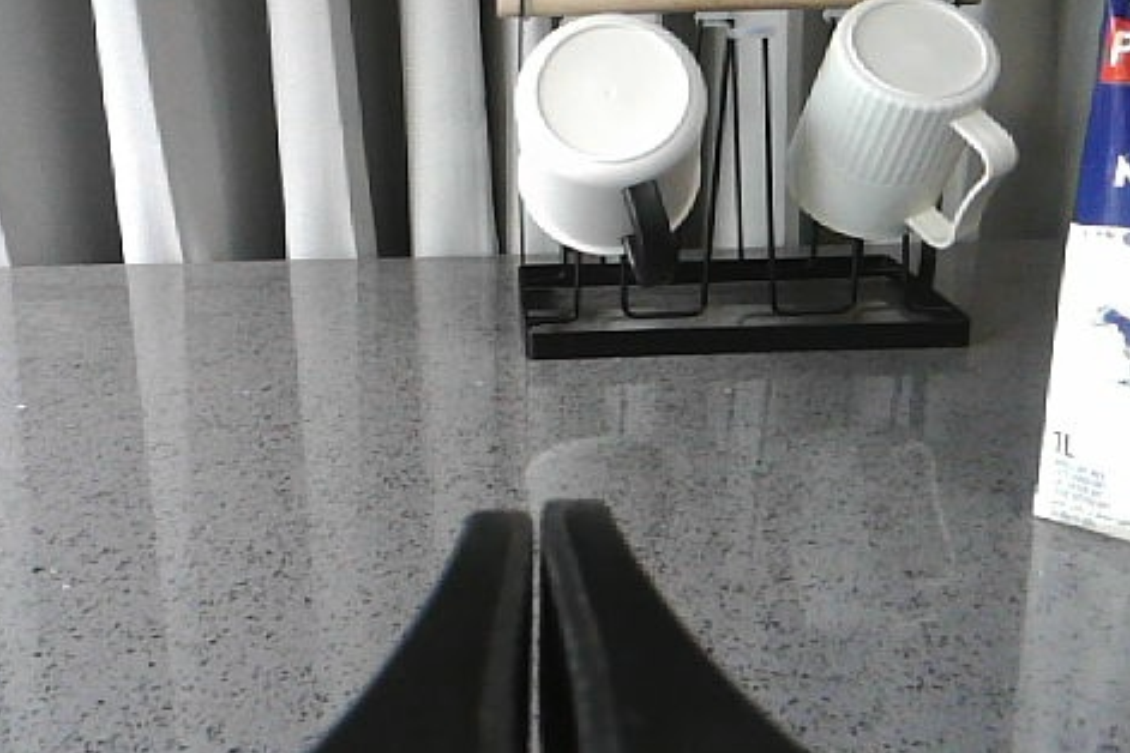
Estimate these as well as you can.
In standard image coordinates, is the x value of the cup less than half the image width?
No

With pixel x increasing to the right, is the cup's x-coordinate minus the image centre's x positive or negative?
Positive

